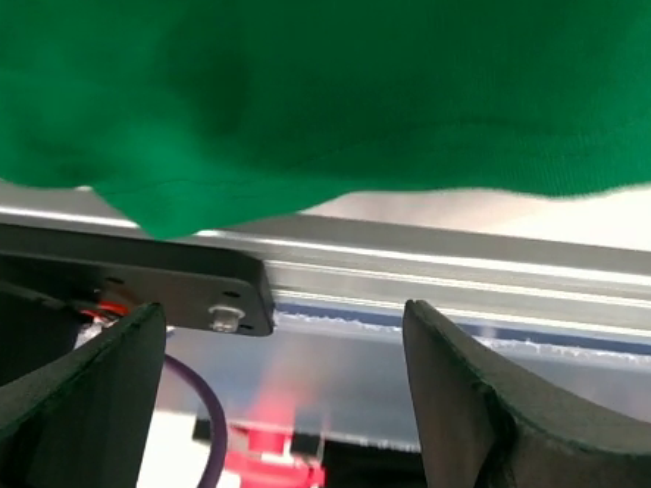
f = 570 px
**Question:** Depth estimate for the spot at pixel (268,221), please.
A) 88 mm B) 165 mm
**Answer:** B

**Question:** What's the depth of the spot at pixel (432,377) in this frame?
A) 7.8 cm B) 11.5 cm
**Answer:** B

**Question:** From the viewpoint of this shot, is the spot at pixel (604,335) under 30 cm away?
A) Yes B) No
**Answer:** A

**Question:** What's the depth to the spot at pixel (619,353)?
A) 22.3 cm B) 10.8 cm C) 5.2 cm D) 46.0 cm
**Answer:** A

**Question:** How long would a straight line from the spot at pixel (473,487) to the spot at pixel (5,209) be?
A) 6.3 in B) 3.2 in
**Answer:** A

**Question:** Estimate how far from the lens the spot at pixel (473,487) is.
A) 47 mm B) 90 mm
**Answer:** B

